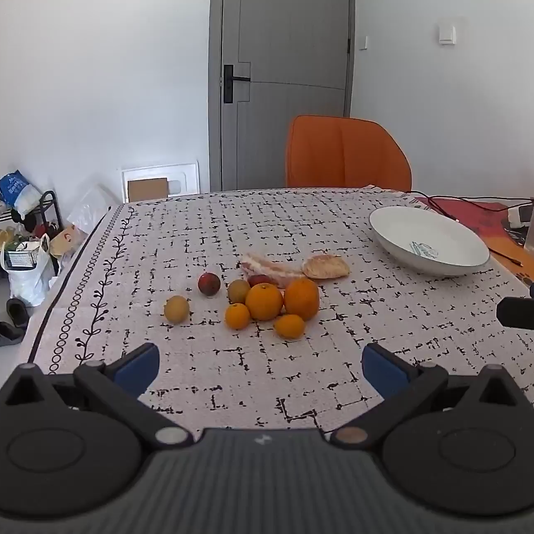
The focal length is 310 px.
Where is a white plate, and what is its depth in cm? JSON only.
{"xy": [429, 241], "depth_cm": 47.2}
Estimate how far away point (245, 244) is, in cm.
43.8
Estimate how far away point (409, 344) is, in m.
0.28
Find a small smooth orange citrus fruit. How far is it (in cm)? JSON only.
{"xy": [264, 301], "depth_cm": 30.3}
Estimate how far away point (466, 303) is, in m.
0.34
